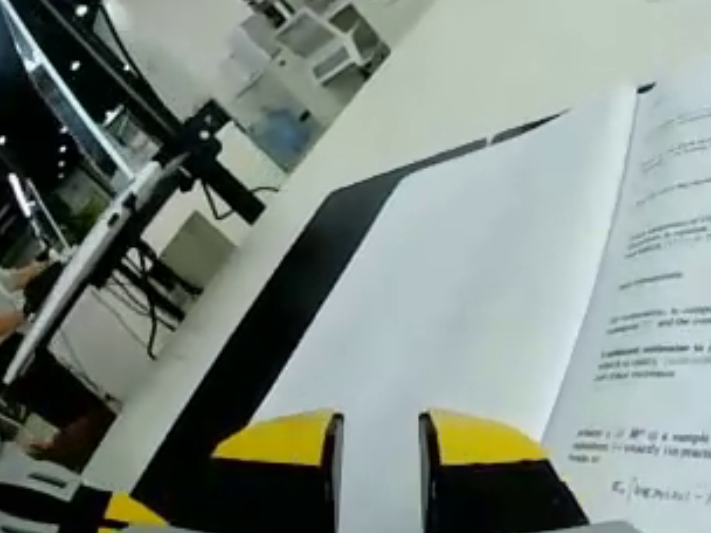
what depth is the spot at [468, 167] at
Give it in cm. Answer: 28.0 centimeters
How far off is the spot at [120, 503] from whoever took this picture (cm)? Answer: 22.8 centimeters
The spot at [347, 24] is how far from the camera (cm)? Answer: 293.2 centimeters
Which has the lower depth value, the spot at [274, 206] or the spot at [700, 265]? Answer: the spot at [700, 265]
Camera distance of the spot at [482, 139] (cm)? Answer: 29.8 centimeters
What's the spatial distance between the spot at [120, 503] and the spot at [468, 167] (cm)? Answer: 27.8 centimeters
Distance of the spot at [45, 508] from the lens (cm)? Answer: 20.7 centimeters
